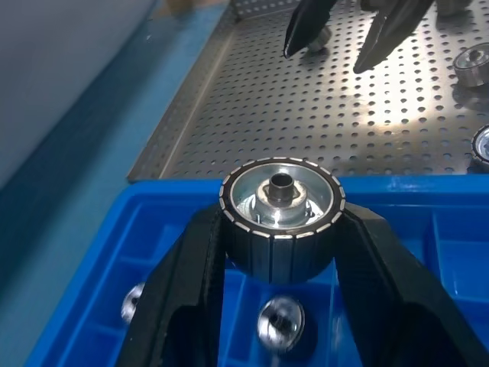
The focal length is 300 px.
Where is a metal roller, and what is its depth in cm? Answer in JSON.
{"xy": [283, 204], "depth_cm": 8.9}
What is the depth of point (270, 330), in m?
0.180
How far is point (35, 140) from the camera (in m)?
0.485
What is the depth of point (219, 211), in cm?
9.1
